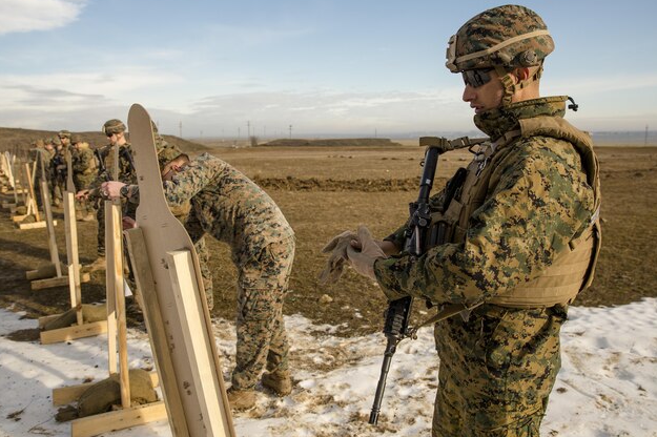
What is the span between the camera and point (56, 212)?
45.9 ft

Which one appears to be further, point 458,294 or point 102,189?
point 102,189

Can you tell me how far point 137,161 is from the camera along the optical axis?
5.91ft

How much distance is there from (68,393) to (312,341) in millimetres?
2302

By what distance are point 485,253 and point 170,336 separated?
4.16 feet

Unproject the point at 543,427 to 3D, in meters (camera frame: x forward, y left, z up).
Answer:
(3.55, -1.59, -1.54)

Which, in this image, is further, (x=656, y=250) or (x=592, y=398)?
(x=656, y=250)

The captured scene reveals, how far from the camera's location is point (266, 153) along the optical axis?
154 feet

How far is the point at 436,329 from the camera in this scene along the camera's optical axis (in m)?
2.27

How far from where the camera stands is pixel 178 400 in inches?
77.5

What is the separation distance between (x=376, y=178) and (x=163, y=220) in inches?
777

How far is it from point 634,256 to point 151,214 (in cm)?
864

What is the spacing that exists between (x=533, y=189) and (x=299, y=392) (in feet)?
10.4

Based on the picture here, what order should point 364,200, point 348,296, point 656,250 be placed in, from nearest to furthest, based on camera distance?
point 348,296, point 656,250, point 364,200

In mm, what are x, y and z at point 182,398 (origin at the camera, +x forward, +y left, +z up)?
(1966, 595, -734)

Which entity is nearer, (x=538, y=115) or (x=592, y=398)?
(x=538, y=115)

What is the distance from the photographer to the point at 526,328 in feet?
6.13

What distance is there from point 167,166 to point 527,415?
3337 millimetres

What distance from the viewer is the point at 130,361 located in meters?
4.80

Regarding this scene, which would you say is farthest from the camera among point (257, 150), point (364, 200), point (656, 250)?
point (257, 150)

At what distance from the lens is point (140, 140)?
1.79 meters

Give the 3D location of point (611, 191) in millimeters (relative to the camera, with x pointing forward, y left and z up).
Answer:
(16254, -9612, 912)

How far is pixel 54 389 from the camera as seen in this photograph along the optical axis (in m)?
4.05
